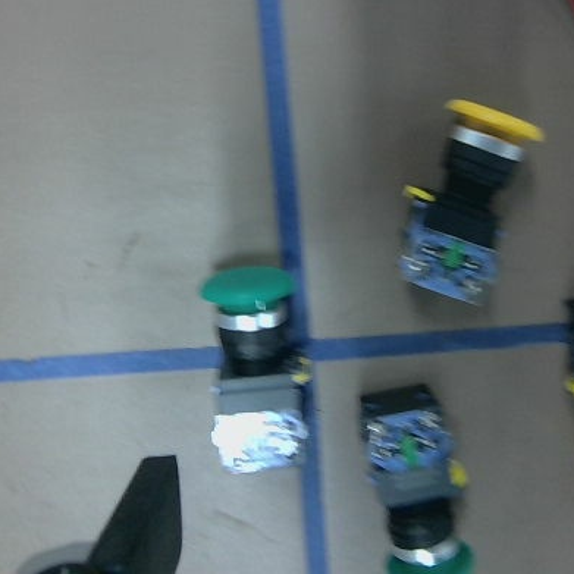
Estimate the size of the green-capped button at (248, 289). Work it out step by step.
Real span ≈ 3.6 cm
Endpoints: (201, 295), (292, 285)
Span in pixels = √((292 - 201)² + (295 - 285)²) = 92 px
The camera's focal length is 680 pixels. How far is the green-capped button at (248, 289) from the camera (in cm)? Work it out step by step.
Distance = focal length × real span / span in pixels = 680 × 3.6 / 92 = 26.6 cm
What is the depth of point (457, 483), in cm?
28.3
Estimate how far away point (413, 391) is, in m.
0.300
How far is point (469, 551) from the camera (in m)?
0.294
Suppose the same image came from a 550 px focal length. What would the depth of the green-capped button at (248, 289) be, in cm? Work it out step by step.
Distance = focal length × real span / span in pixels = 550 × 3.6 / 92 = 21.5 cm
